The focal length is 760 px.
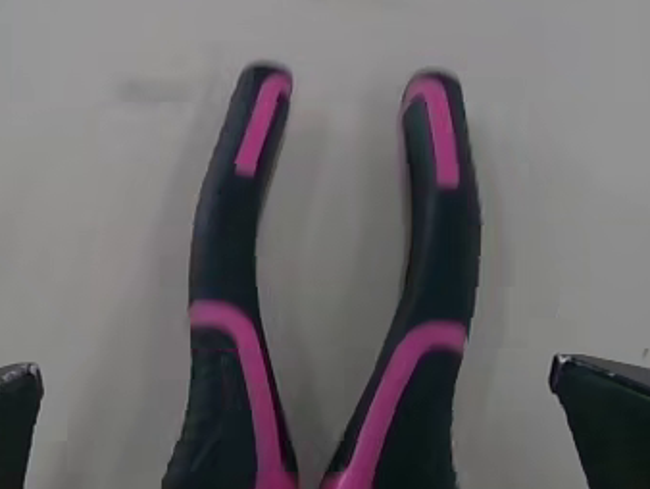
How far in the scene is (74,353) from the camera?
14.2cm

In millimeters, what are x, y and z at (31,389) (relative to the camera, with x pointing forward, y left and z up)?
(94, 39, -19)

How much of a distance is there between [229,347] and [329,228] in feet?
0.141

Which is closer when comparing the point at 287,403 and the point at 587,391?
the point at 587,391

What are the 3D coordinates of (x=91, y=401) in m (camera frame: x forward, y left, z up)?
(0.137, 0.044, -0.030)

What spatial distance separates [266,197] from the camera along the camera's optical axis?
157mm

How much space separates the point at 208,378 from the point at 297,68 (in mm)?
89

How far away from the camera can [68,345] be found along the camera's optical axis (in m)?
0.143

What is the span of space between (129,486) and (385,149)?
3.51 inches

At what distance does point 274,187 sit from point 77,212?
0.142 feet

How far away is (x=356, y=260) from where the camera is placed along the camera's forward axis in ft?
0.506

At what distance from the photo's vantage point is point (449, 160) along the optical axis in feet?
0.502

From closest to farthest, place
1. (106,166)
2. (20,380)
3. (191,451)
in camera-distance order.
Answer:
(20,380) → (191,451) → (106,166)

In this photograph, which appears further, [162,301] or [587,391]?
[162,301]

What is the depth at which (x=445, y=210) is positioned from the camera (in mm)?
147

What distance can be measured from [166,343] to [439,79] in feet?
0.261

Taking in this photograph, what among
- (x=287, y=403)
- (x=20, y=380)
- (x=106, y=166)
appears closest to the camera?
(x=20, y=380)

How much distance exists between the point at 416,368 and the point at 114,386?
0.057m

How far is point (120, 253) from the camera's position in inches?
6.11

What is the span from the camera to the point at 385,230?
158 millimetres

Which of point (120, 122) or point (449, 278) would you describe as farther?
point (120, 122)

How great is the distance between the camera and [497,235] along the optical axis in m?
0.157

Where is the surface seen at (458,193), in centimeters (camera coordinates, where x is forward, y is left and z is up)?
(14.9, -2.5, 0.9)
